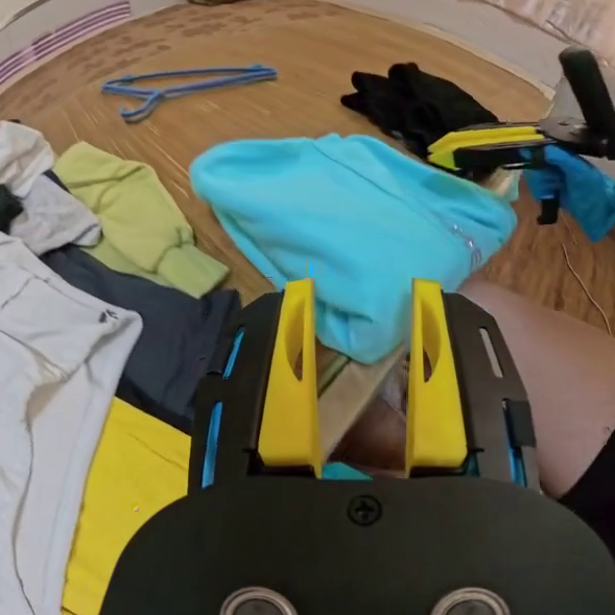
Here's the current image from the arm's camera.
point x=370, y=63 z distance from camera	60.3 cm
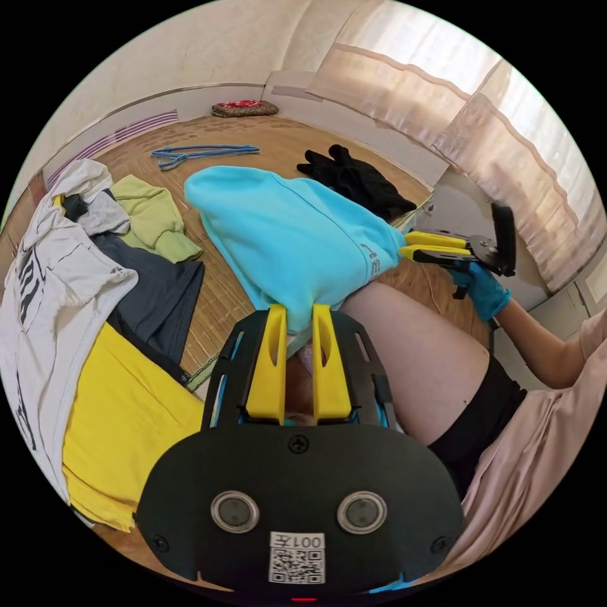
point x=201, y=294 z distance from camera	19.9 cm
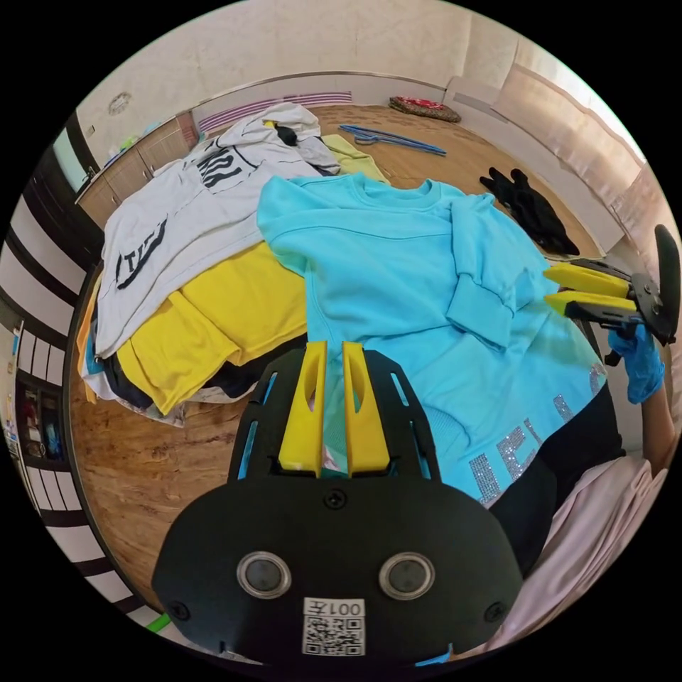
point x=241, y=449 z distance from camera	6.3 cm
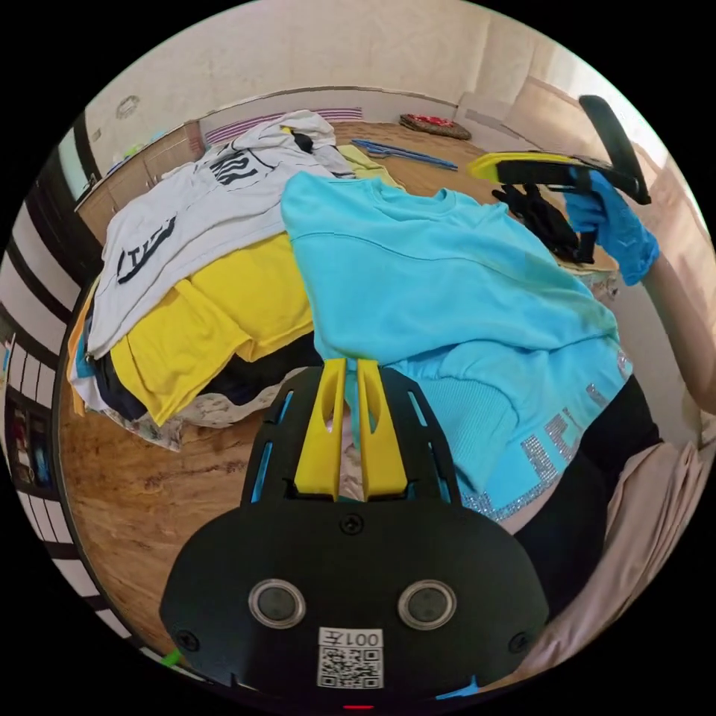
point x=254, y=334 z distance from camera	20.7 cm
